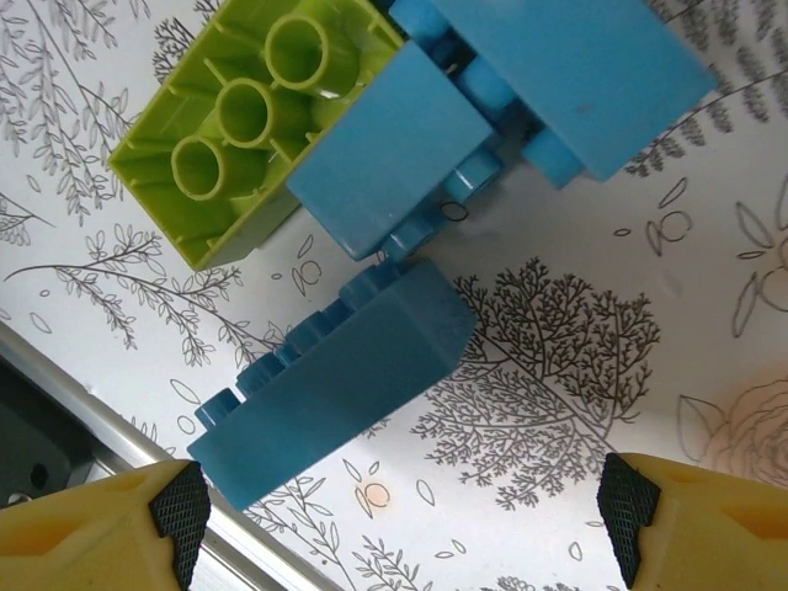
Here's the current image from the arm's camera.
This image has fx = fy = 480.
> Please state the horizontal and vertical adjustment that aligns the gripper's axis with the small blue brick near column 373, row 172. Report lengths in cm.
Go 0.5 centimeters to the left and 5.6 centimeters up.
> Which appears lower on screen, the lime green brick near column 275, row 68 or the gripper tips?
In the image, the gripper tips appear lower than the lime green brick near column 275, row 68.
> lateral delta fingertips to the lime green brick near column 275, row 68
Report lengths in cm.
2.4 centimeters to the left, roughly.
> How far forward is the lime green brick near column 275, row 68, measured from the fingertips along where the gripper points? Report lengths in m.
The lime green brick near column 275, row 68: 0.031 meters.
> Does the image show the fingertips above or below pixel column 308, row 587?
In the image, the fingertips are above pixel column 308, row 587.
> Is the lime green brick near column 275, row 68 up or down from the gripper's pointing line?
To aim directly at the lime green brick near column 275, row 68, the end effector must shift, in its own frame, up.
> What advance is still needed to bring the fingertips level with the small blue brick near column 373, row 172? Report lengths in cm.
I'd say 1.1 centimeters.
